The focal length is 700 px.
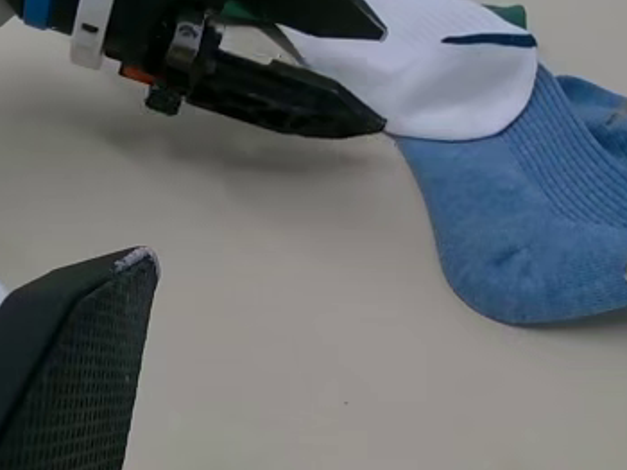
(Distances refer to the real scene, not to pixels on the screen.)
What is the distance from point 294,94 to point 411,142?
2.39 inches

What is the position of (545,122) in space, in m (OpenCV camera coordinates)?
(0.098, -0.047, 0.289)

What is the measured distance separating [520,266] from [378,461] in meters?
0.082

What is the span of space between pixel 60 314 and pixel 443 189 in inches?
8.22

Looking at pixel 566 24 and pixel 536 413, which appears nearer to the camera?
pixel 536 413

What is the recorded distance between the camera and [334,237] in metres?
0.252

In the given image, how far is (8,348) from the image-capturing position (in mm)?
70

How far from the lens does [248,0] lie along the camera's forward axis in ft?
0.942

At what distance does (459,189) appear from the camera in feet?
0.869

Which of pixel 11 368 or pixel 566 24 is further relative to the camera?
pixel 566 24

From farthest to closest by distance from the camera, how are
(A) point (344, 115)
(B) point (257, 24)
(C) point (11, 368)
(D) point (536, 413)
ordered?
(B) point (257, 24) > (A) point (344, 115) > (D) point (536, 413) > (C) point (11, 368)

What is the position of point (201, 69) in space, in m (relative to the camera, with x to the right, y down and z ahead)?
(-0.039, -0.058, 0.244)

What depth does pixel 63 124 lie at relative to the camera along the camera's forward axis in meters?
0.285

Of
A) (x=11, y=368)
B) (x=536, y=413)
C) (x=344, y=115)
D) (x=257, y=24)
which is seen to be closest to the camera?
(x=11, y=368)

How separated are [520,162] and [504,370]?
0.093 meters

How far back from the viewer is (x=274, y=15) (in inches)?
11.48

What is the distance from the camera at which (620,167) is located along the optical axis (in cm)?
27.1

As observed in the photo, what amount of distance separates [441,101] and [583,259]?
102 mm

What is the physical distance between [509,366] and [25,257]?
160 millimetres

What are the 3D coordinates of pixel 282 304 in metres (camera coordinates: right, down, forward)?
(-0.010, 0.022, 0.229)

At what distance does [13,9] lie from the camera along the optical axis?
9.91 inches

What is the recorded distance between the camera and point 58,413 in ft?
0.231

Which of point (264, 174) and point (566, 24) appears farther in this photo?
point (566, 24)
